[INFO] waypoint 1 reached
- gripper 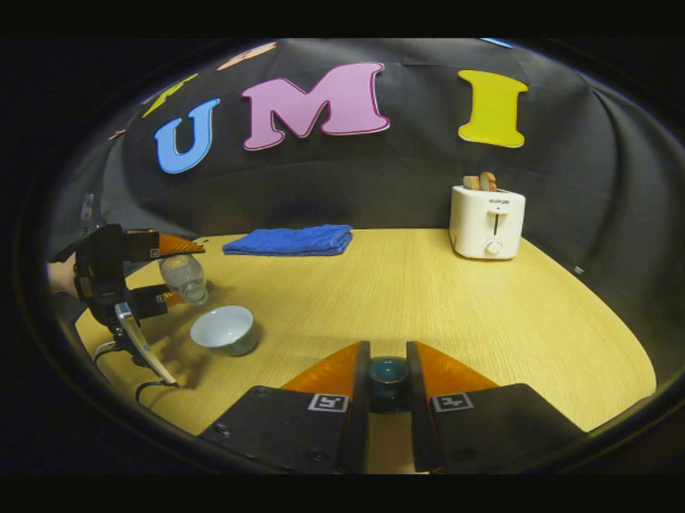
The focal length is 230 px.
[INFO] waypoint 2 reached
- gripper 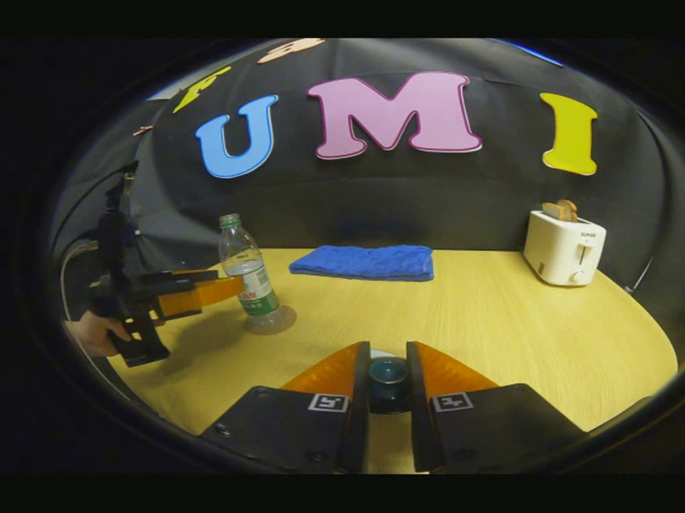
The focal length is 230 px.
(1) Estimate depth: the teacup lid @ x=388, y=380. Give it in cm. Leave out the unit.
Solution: 10.1
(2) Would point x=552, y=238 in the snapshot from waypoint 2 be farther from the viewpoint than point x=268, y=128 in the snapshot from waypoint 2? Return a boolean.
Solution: false
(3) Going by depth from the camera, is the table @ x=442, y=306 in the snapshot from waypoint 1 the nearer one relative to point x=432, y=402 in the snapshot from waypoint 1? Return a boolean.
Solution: false
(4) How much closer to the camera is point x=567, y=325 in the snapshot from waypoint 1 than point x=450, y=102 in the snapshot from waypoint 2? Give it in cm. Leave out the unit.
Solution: 16.4
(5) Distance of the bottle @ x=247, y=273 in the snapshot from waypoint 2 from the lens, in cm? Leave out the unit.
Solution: 30.8
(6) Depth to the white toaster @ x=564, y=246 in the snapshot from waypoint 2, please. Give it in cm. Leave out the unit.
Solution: 27.4
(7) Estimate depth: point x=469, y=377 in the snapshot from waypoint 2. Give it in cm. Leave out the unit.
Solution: 8.1
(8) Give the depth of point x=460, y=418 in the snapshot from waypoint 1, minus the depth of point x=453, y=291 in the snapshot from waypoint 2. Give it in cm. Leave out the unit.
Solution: -33.6
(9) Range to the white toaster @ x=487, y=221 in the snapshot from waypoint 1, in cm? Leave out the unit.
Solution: 34.5
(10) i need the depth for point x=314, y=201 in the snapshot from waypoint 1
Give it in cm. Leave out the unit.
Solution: 60.8
